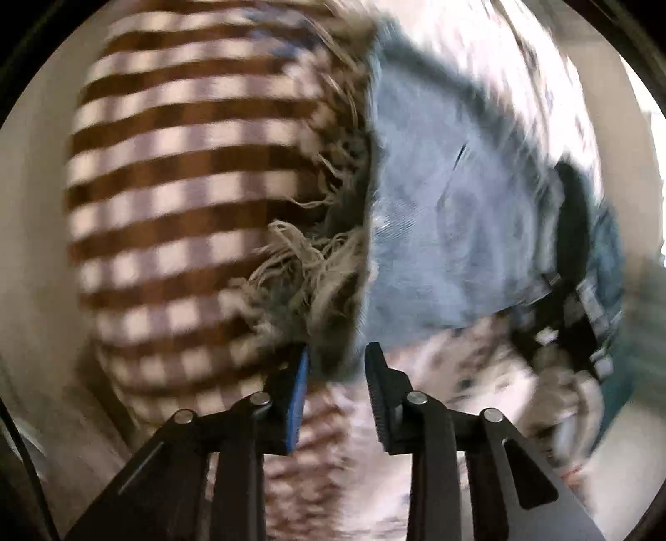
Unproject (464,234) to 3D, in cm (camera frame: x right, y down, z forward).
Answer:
(11.5, -4.2, 20.6)

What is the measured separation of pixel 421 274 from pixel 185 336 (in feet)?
0.59

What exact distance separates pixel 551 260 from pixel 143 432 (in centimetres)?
54.4

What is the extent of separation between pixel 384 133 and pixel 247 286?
0.14 meters

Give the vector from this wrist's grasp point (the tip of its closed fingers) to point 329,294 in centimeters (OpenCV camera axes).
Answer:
(-0.3, -2.8, 1.1)

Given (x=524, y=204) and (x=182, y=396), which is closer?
(x=182, y=396)

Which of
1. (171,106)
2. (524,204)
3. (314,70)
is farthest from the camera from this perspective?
(524,204)

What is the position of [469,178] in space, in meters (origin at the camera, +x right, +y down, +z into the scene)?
(0.123, -0.096, 0.199)

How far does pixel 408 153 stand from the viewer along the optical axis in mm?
162

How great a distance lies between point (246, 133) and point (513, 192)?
0.923 feet

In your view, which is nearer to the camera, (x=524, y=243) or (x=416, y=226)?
(x=416, y=226)

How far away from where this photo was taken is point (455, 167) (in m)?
0.19

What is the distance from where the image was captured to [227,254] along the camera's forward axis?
15.8cm

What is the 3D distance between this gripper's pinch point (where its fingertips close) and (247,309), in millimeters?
74

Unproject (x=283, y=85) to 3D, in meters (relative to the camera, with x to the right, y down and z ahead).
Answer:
(-0.038, -0.142, 0.142)

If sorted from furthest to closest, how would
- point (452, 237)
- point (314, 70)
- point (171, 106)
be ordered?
point (452, 237), point (314, 70), point (171, 106)

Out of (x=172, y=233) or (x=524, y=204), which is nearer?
(x=172, y=233)

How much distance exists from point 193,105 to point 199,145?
3.2cm

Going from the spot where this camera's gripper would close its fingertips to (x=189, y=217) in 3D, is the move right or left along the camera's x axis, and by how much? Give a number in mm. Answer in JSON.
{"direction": "left", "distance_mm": 94}

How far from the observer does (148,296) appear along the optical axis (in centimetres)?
13.9

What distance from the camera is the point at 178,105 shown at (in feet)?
0.38

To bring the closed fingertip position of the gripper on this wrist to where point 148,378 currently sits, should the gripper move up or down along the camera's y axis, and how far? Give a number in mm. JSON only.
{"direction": "down", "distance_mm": 39}

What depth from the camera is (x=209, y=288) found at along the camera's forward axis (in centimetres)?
15.7

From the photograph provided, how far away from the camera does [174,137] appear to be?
0.401ft

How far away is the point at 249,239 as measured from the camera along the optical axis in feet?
0.53

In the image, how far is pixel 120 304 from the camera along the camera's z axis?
0.13 m

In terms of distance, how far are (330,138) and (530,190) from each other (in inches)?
10.72
